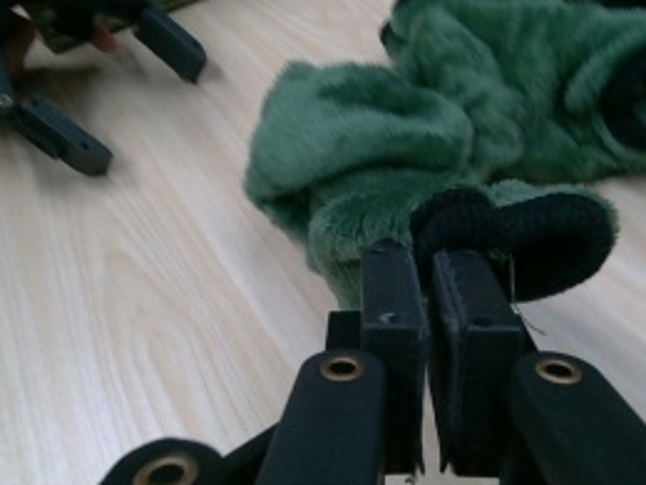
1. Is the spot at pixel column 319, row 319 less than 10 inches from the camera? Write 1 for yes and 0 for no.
1
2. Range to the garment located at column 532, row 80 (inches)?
It's about 8.1 inches away.
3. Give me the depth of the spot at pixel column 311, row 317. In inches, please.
The depth is 8.0 inches.
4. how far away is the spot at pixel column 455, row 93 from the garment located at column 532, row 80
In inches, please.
Around 1.2 inches, point to point.
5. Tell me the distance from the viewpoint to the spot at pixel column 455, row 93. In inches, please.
Maybe 8.1 inches.
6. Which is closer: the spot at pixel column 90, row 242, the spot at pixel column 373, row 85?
The spot at pixel column 373, row 85 sits closer.
